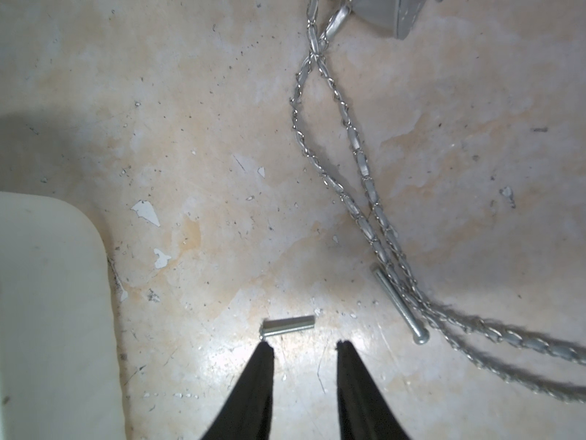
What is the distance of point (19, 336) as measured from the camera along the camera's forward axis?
0.099 metres

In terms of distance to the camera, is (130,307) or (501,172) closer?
(501,172)

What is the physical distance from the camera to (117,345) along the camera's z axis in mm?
159

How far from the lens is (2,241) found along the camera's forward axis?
0.099m

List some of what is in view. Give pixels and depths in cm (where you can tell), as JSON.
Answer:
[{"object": "table", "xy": [163, 114], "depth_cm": 14.8}, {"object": "chain", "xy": [360, 160]}, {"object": "short screw", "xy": [289, 326], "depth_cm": 14.3}, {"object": "long screw", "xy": [398, 303], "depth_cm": 13.3}]

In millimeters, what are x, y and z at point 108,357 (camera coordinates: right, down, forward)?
(-110, 76, 146)

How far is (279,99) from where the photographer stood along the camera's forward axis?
139 mm

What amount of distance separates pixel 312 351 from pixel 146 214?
0.416 feet

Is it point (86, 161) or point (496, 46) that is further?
point (86, 161)

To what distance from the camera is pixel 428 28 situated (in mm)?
128

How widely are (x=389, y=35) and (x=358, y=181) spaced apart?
0.240 feet

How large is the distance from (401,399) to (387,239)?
0.083 metres

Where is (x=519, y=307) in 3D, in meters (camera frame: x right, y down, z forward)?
(0.117, 0.042, 0.128)

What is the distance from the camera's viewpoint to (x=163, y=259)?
15.2 centimetres

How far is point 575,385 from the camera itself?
0.415 ft

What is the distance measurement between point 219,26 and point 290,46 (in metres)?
0.044

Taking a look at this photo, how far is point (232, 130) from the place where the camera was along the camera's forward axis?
0.470 feet
